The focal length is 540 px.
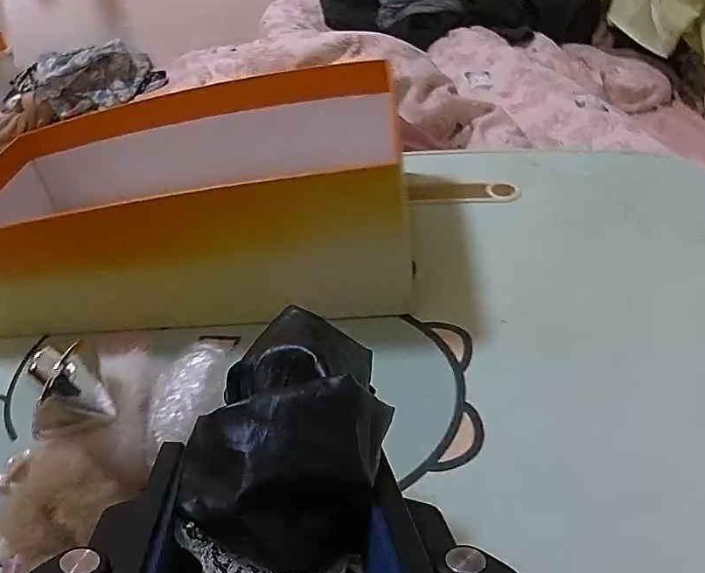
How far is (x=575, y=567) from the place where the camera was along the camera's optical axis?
0.126 meters

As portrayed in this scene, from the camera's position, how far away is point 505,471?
154 millimetres

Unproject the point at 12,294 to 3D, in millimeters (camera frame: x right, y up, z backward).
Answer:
(-156, -2, -214)

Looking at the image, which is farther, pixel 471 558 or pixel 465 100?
pixel 465 100

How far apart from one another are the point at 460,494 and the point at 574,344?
0.250ft

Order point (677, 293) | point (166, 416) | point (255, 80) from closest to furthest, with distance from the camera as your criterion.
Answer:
point (166, 416) < point (677, 293) < point (255, 80)

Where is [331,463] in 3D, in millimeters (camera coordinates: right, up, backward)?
(-3, -30, -89)

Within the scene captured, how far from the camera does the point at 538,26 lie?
0.968 m

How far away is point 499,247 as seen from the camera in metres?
0.241

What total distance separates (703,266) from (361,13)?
98.6 cm

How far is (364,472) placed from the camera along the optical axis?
0.091 meters

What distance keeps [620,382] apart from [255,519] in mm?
144

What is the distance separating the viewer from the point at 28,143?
0.294 m

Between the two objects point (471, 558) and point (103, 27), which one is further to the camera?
point (103, 27)

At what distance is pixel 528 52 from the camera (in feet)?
2.757

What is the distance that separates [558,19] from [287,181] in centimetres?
105.3

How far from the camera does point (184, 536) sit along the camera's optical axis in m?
0.084
